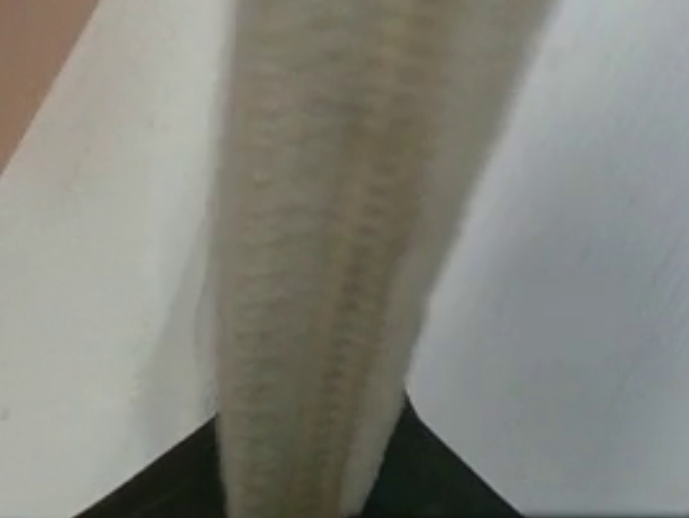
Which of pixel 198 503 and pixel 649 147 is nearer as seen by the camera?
pixel 198 503

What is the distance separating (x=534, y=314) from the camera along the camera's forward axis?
378 millimetres

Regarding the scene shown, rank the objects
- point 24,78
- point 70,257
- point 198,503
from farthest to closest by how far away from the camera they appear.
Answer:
point 70,257, point 24,78, point 198,503

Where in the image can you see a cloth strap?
[359,6]

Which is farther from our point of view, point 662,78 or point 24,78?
point 662,78

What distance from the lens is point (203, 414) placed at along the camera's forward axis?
1.201ft

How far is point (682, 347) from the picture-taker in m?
0.382

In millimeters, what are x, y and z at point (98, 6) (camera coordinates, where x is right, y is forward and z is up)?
(-91, 371, 93)

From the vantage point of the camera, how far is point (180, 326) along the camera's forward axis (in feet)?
1.204

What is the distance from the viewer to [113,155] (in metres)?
0.369

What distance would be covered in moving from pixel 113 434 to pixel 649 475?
20.0 cm

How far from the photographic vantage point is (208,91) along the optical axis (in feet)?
1.223

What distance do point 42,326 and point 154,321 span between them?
1.58 inches

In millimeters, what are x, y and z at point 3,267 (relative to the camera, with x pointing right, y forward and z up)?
(-123, 363, -3)

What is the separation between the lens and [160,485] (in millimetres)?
90

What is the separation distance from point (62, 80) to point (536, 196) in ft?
0.596

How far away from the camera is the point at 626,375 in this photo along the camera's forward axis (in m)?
0.380

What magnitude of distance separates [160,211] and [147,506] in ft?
0.957
